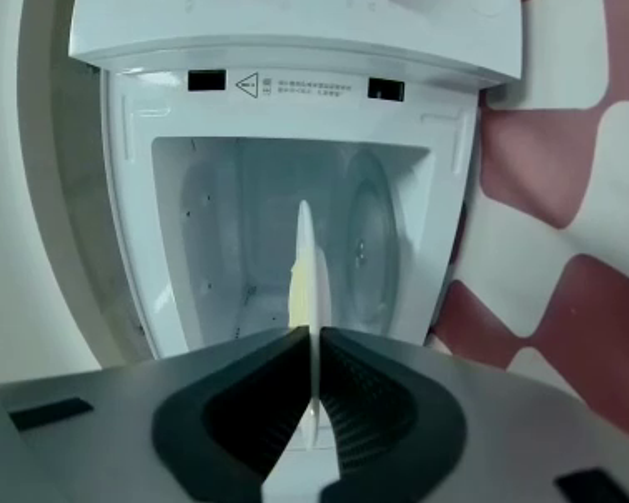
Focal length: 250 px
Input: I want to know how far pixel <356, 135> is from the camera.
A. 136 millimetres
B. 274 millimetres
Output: A. 136 millimetres
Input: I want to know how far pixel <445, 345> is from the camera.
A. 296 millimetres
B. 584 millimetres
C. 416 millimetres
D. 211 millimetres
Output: D. 211 millimetres
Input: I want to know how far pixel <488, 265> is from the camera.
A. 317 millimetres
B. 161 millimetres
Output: B. 161 millimetres
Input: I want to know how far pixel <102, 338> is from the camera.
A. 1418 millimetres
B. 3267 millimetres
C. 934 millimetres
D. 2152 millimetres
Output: A. 1418 millimetres
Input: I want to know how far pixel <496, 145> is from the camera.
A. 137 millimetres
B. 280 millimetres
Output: A. 137 millimetres
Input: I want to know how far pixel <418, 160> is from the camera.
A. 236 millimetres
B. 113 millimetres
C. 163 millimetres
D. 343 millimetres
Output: C. 163 millimetres
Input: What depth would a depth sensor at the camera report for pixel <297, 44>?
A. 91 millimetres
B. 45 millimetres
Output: A. 91 millimetres
